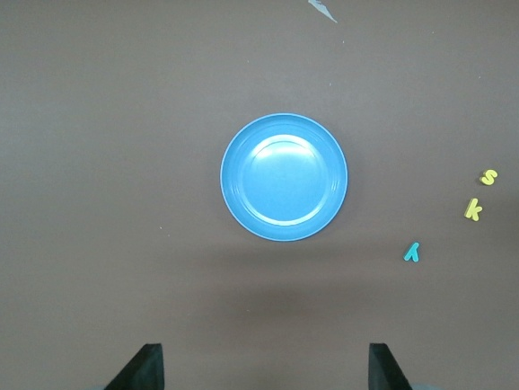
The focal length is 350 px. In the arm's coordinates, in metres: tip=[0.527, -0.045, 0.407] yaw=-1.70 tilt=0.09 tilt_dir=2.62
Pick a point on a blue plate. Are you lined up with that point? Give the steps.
Blue plate: pixel (283, 168)
Spot straight below the gripper: (291, 214)
Gap right in the image ~ -0.013 m
Gap up in the image ~ 0.073 m
Image right, in the arm's axes = (cos(yaw), sin(yaw)) = (cos(-1.70), sin(-1.70)) = (-0.129, -0.992)
Image up, in the arm's axes = (-sin(yaw), cos(yaw)) = (0.992, -0.129)
Move = gap right * image right + gap up * image up = -0.013 * (-0.129, -0.992) + 0.073 * (0.992, -0.129) = (0.074, 0.003) m
Goal = tip + move = (0.527, -0.045) + (0.074, 0.003) = (0.601, -0.042) m
Distance to move = sqrt(0.074**2 + 0.003**2) = 0.074 m
Lined up (within 0.02 m)? 0.074 >= 0.02, so no
